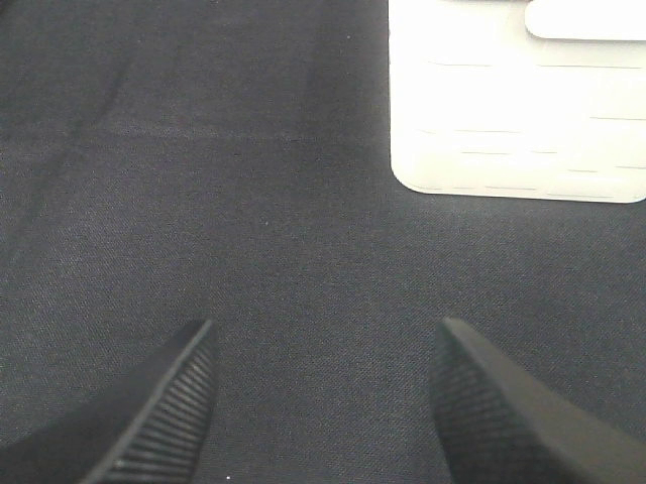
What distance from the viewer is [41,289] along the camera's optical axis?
379 mm

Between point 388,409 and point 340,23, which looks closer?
point 388,409

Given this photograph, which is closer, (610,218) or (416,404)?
(416,404)

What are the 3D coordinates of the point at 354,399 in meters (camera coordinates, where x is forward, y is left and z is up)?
(0.334, -0.021, -0.115)

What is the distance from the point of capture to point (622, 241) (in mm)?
406

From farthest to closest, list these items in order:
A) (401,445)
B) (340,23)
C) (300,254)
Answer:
1. (340,23)
2. (300,254)
3. (401,445)

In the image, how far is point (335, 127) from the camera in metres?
0.477

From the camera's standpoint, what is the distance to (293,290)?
379 millimetres

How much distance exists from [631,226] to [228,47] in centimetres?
42.0

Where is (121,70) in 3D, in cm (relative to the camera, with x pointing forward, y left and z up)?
(52.1, 20.6, 15.9)

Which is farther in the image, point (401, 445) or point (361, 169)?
point (361, 169)

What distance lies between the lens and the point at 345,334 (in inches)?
14.17

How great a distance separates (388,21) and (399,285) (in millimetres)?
334

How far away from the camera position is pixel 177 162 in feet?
1.478

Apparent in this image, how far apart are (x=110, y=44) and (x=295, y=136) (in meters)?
0.241

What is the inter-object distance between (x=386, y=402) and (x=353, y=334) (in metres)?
0.051

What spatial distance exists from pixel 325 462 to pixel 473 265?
7.13 inches

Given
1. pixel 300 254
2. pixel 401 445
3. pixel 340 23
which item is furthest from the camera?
pixel 340 23

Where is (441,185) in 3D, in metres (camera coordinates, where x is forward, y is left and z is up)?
(0.403, -0.095, 0.032)

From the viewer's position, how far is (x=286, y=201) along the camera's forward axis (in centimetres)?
42.7

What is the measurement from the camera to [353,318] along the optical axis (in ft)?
1.203

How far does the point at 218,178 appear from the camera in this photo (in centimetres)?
44.0

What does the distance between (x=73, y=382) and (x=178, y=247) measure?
4.65 inches
